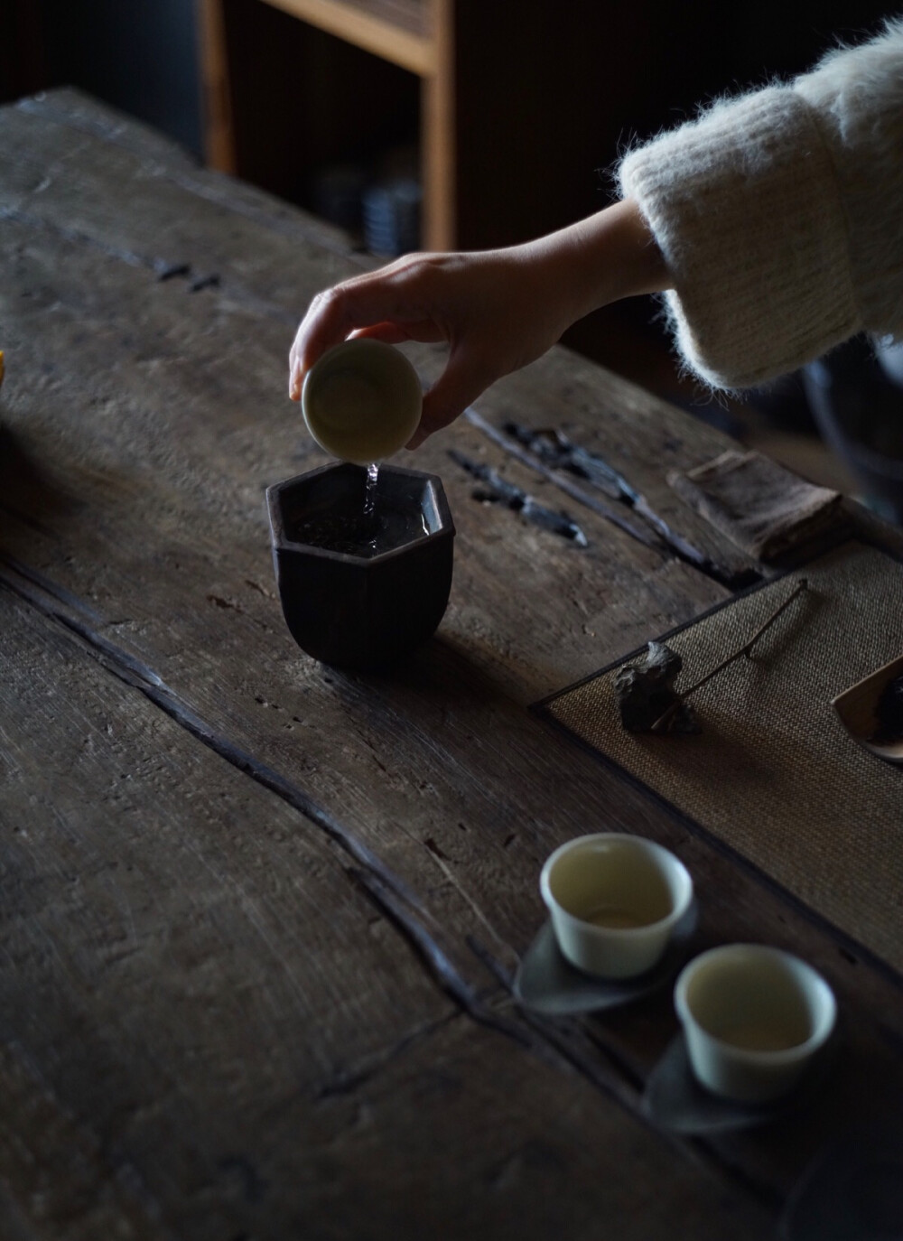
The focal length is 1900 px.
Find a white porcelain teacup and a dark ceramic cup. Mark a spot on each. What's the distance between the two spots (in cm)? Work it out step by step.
White porcelain teacup: pixel (752, 1019), depth ≈ 75.3 cm
Dark ceramic cup: pixel (371, 578), depth ≈ 87.1 cm
Difference across the image ≈ 23.6 cm
Depth difference = 87.1 - 75.3 = 11.8 cm
Straight-line distance = √(difference across the image² + depth difference²) = √(23.6² + 11.8²) = 26.4 cm
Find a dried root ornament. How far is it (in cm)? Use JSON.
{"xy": [661, 676], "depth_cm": 88.2}
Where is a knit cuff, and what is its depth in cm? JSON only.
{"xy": [748, 238], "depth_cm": 92.6}
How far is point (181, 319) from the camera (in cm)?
119.8
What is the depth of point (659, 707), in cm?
88.7
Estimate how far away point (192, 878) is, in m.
0.81
